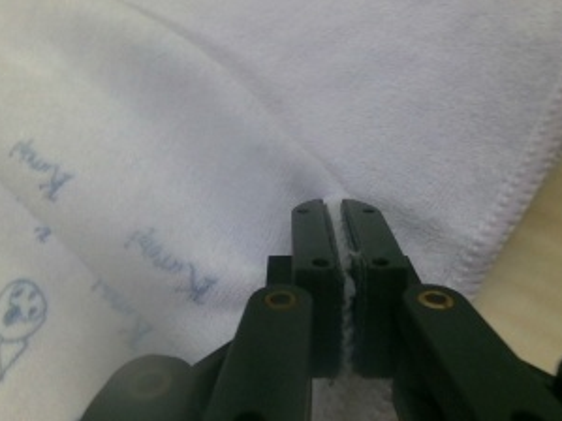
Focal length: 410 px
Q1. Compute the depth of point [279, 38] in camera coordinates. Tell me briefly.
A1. 163 millimeters or so.

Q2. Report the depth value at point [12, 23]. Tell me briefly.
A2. It's 216 millimeters away.

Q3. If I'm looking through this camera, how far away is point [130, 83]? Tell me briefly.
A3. Roughly 173 millimeters.

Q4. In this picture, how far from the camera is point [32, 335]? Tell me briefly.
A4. 129 millimeters.

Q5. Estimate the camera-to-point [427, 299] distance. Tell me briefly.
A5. I'd estimate 70 millimeters.

